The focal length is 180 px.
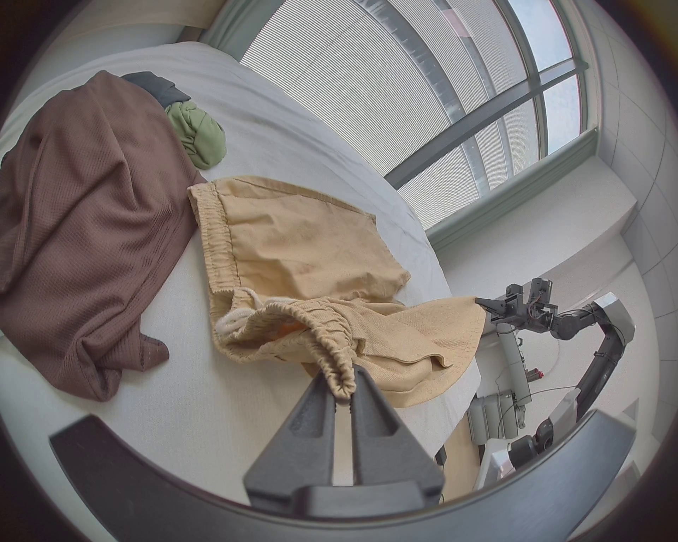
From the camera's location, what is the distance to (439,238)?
1809 millimetres

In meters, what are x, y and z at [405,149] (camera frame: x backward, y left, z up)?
(-1.218, -0.522, 0.953)

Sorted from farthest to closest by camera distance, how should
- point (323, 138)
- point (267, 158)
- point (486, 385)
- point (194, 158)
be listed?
point (486, 385), point (323, 138), point (267, 158), point (194, 158)

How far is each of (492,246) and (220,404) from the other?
7.703 feet

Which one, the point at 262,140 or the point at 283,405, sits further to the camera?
the point at 262,140

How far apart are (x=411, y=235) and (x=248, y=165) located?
826 millimetres

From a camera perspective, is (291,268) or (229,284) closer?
(229,284)

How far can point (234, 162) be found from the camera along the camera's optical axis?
9.86 inches

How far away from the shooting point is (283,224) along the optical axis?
0.692ft

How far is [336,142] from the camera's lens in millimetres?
775

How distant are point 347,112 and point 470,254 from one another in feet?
6.04

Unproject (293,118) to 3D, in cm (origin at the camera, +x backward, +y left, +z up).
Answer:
(-51.5, 16.0, 53.7)

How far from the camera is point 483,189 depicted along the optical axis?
142.0 cm

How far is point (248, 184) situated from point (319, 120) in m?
0.88

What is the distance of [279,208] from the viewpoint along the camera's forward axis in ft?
0.82

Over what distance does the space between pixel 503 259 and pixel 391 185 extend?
4.714 ft

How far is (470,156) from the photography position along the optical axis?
115.3cm

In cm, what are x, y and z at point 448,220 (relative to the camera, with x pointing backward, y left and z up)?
(-165.7, -112.0, 52.4)

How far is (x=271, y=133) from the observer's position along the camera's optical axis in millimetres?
363

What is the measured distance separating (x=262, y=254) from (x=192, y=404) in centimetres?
14.8

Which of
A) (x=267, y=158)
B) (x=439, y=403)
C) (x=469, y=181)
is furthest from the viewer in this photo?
(x=469, y=181)

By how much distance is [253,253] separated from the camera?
16.8 cm

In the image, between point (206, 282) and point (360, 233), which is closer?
point (206, 282)
